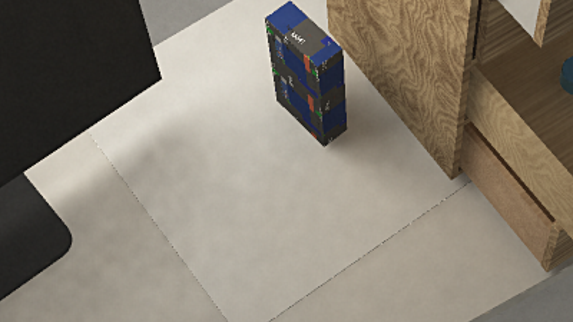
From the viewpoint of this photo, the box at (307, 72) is one hundred thirty-four centimetres away.
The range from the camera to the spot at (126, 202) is one hundred forty-four centimetres.
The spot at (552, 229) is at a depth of one hundred twenty-six centimetres.
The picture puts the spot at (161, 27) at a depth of two hundred thirty-six centimetres.
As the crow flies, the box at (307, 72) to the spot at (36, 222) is thirty-eight centimetres.
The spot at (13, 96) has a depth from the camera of one hundred twenty-seven centimetres.
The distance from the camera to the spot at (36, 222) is one hundred forty-three centimetres.
